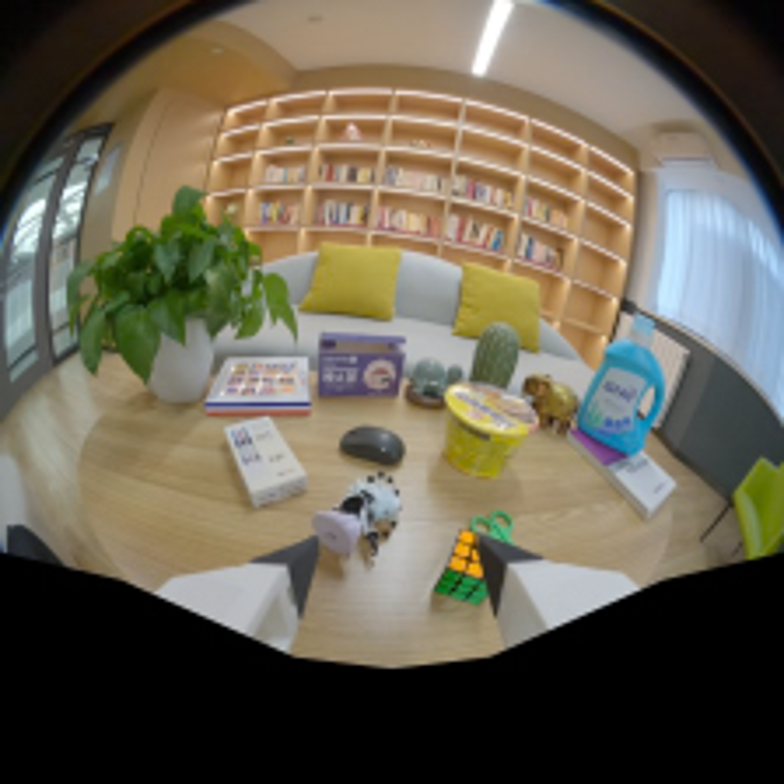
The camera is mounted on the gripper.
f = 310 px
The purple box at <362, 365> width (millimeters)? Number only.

108

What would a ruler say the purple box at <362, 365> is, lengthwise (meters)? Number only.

0.152

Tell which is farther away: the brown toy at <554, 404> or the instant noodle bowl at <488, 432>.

brown toy

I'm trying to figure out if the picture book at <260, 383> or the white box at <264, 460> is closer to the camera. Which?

white box

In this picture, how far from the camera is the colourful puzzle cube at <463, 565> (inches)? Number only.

9.5

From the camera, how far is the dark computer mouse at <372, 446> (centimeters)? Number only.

42.8

